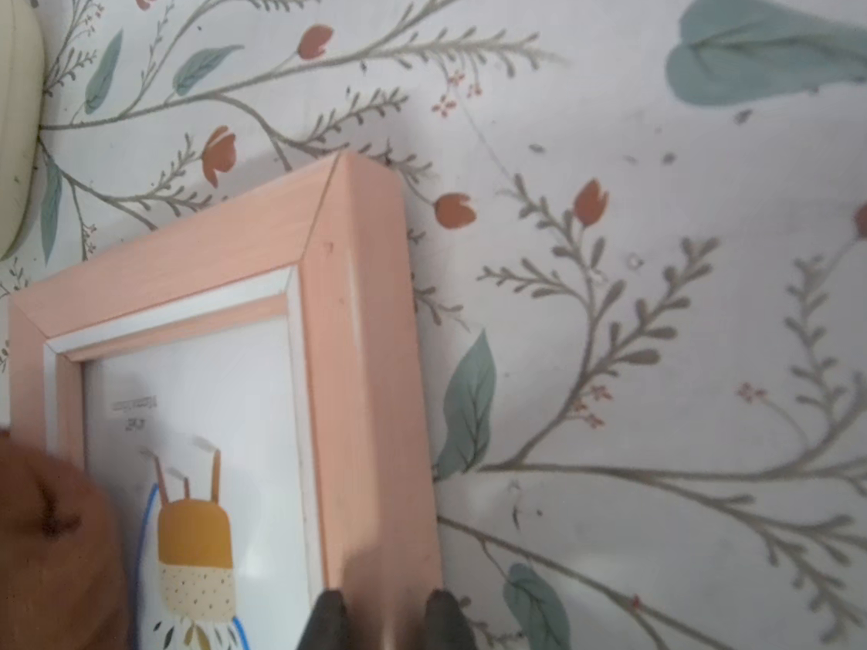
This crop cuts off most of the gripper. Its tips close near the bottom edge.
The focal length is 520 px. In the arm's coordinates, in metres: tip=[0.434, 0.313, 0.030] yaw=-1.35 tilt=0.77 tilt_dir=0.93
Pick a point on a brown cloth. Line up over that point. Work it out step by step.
Brown cloth: at (10, 576)
Going straight down, the gripper lands at: (390, 625)
Error right in the image ≈ -0.099 m
Error up in the image ≈ -0.004 m
Image right, in the arm's axes = (cos(yaw), sin(yaw)) = (cos(-1.35), sin(-1.35)) = (0.219, -0.976)
Image up, in the arm's axes = (-sin(yaw), cos(yaw)) = (0.976, 0.219)
Move = error right × image right + error up × image up = -0.099 × (0.219, -0.976) + (-0.004) × (0.976, 0.219) = (-0.026, 0.096) m
Goal = tip + move = (0.434, 0.313) + (-0.026, 0.096) = (0.408, 0.409) m
Distance to move = √((-0.026)² + 0.096²) = 0.099 m
Lined up before the move (within 0.02 m)? 0.099 ≥ 0.02, so no
